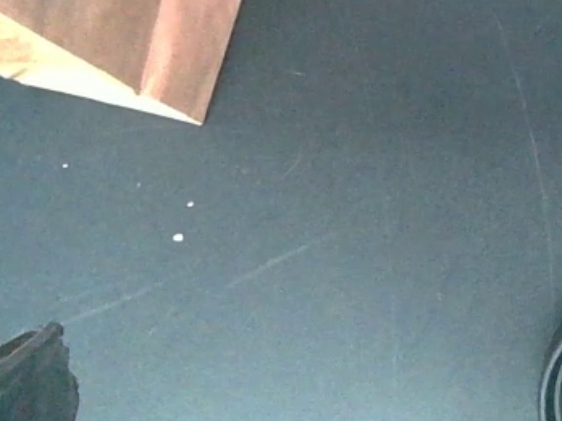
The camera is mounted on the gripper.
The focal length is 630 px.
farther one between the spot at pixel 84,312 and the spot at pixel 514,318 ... the spot at pixel 84,312
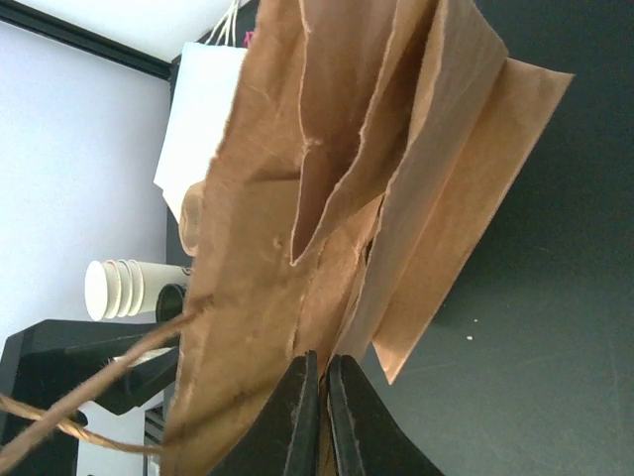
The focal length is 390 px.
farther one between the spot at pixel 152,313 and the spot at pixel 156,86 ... the spot at pixel 156,86
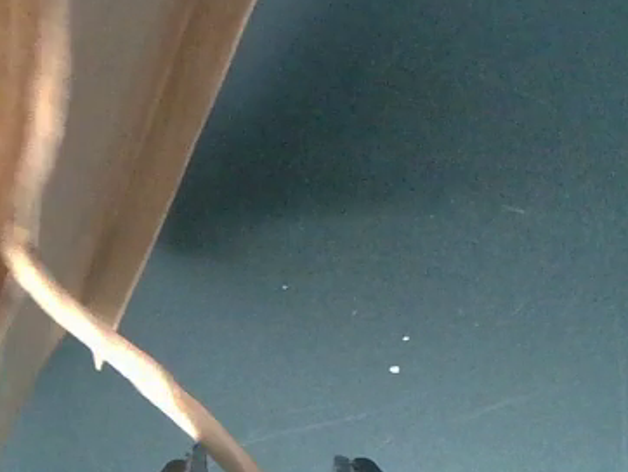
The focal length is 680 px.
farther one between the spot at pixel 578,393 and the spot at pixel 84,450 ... the spot at pixel 84,450
